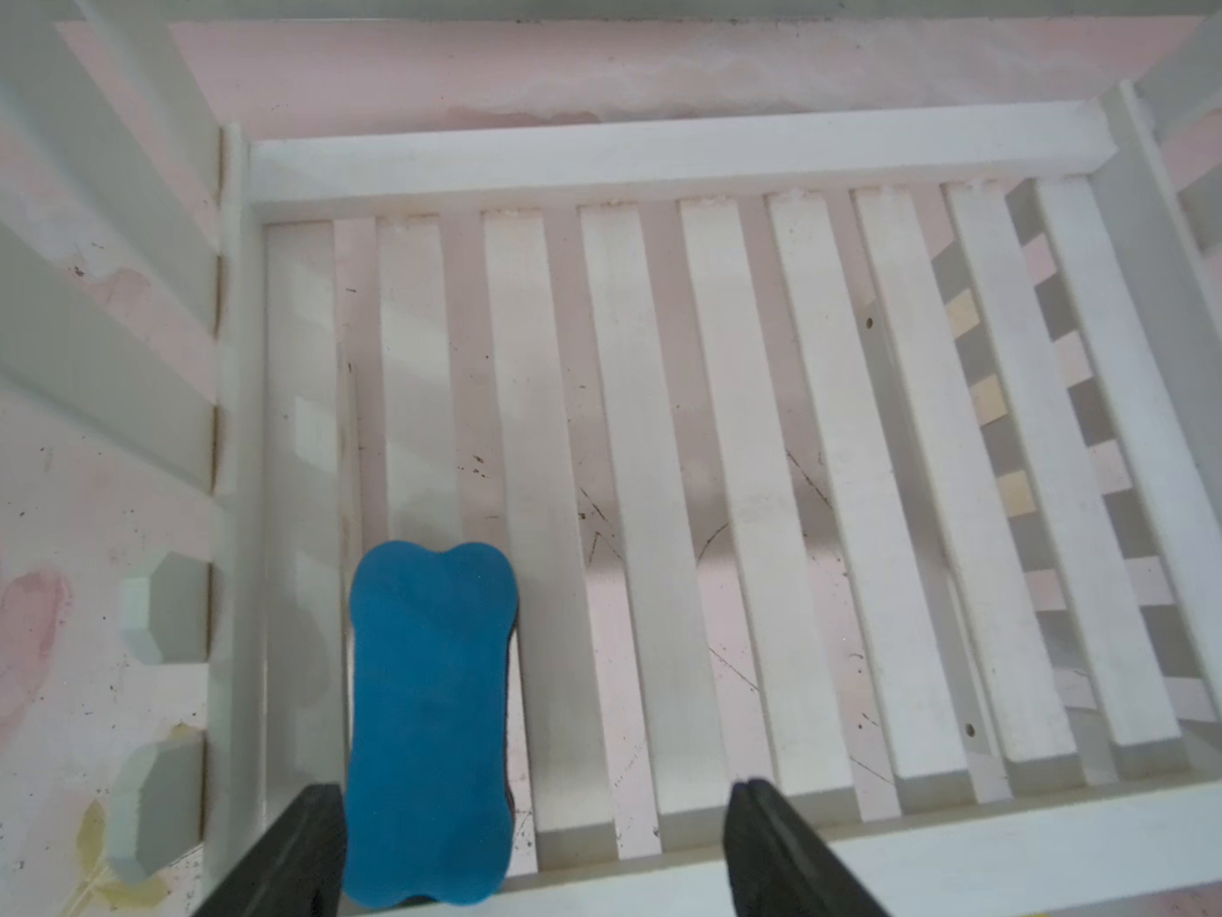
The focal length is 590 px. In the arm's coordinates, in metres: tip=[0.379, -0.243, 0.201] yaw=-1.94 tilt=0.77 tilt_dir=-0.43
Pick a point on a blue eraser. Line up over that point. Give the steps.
Blue eraser: pixel (432, 606)
Where the gripper would land: (523, 770)
Offset right in the picture ~ -0.022 m
Offset up in the picture ~ 0.034 m
Picture right, in the arm's axes = (cos(yaw), sin(yaw)) = (cos(-1.94), sin(-1.94)) = (-0.361, -0.933)
Picture up, in the arm's axes = (-sin(yaw), cos(yaw)) = (0.933, -0.361)
Move = offset right * picture right + offset up * picture up = -0.022 * (-0.361, -0.933) + 0.034 * (0.933, -0.361) = (0.040, 0.008) m
Goal = tip + move = (0.379, -0.243) + (0.040, 0.008) = (0.419, -0.235) m
Length of the move = sqrt(0.040**2 + 0.008**2) = 0.041 m
Already lined up (within 0.02 m)? 0.041 >= 0.02, so no
